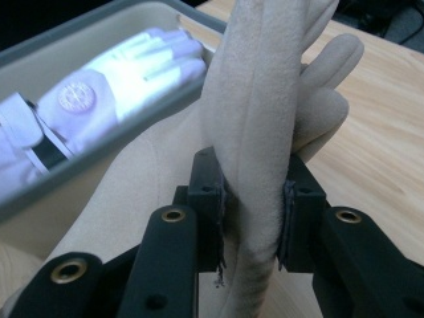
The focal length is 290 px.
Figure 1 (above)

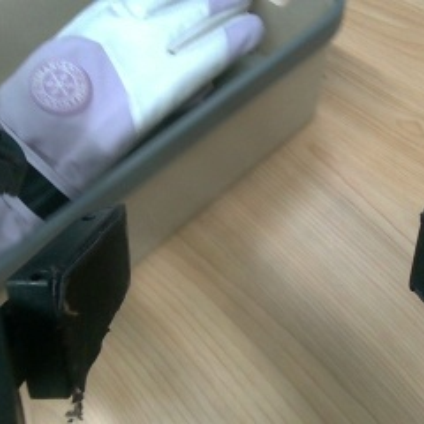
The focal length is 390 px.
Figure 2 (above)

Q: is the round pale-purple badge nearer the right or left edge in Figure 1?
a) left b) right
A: a)
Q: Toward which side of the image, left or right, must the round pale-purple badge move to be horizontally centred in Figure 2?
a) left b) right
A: b)
